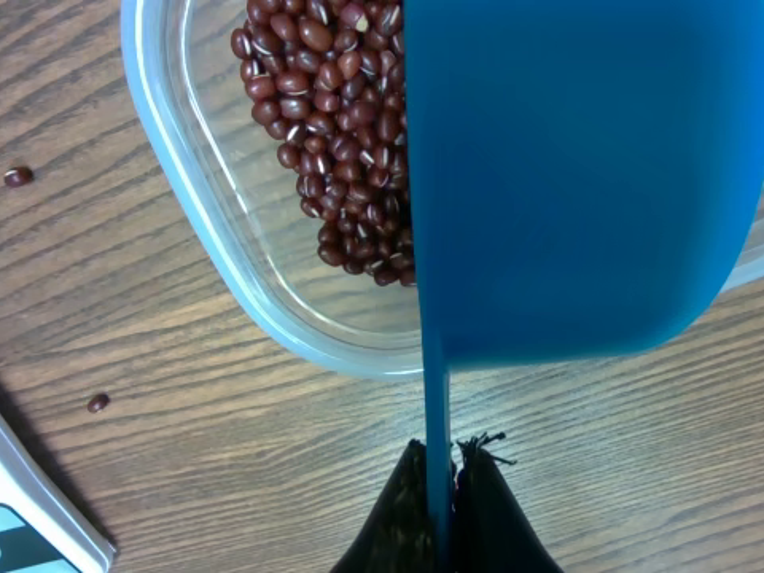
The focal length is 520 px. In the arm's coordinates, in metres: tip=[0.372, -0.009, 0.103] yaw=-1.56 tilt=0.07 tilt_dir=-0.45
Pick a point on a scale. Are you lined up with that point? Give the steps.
Scale: pixel (24, 534)
Going straight down, the gripper lands at: (453, 273)
Gap right in the picture ≈ -0.181 m
Gap up in the picture ≈ -0.109 m
Picture right, in the arm's axes = (cos(yaw), sin(yaw)) = (cos(-1.56), sin(-1.56)) = (0.011, -1.000)
Picture up, in the arm's axes = (-sin(yaw), cos(yaw)) = (1.000, 0.011)
Move = gap right * picture right + gap up * picture up = -0.181 * (0.011, -1.000) + (-0.109) * (1.000, 0.011) = (-0.111, 0.180) m
New position = tip + move = (0.372, -0.009) + (-0.111, 0.180) = (0.261, 0.171) m
Distance to move = sqrt((-0.111)^2 + 0.180^2) = 0.211 m
Lined up (within 0.02 m)? 0.211 >= 0.02, so no
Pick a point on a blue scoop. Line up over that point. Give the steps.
Blue scoop: pixel (594, 104)
Going straight down, the gripper lands at: (453, 273)
Gap right in the picture ≈ 0.031 m
Gap up in the picture ≈ 0.064 m
Picture right, in the arm's axes = (cos(yaw), sin(yaw)) = (cos(-1.56), sin(-1.56)) = (0.011, -1.000)
Picture up, in the arm's axes = (-sin(yaw), cos(yaw)) = (1.000, 0.011)
Move = gap right * picture right + gap up * picture up = 0.031 * (0.011, -1.000) + 0.064 * (1.000, 0.011) = (0.064, -0.030) m
New position = tip + move = (0.372, -0.009) + (0.064, -0.030) = (0.436, -0.039) m
Distance to move = sqrt(0.064^2 + (-0.030)^2) = 0.071 m
Lined up before moving (within 0.02 m)? 0.071 >= 0.02, so no
